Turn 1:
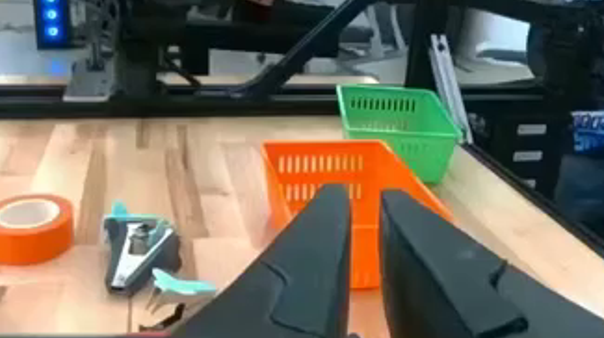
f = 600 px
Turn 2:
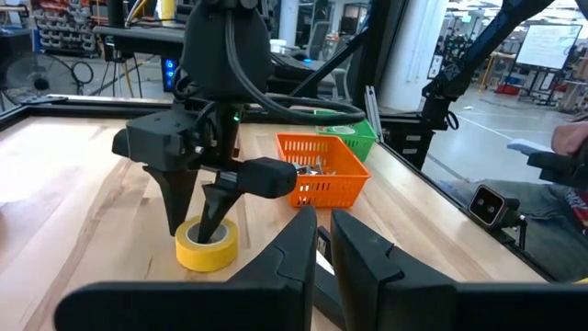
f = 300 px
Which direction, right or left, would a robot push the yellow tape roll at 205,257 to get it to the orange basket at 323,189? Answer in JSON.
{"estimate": "right"}
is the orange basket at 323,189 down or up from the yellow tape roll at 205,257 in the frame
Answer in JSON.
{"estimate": "up"}
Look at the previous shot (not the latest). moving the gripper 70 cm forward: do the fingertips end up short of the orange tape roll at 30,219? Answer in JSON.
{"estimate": false}
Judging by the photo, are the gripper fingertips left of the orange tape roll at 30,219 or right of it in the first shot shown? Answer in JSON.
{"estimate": "right"}
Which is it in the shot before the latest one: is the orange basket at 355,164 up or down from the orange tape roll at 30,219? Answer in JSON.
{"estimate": "up"}
